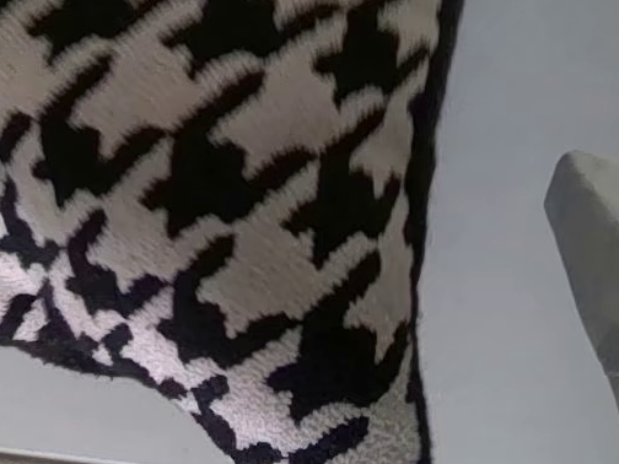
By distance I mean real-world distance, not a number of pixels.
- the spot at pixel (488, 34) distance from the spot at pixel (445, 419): 12 inches
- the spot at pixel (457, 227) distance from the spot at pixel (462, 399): 5 inches
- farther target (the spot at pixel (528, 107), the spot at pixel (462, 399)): the spot at pixel (462, 399)
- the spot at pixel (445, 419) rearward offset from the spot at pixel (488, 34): 9 inches
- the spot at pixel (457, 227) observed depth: 23 inches
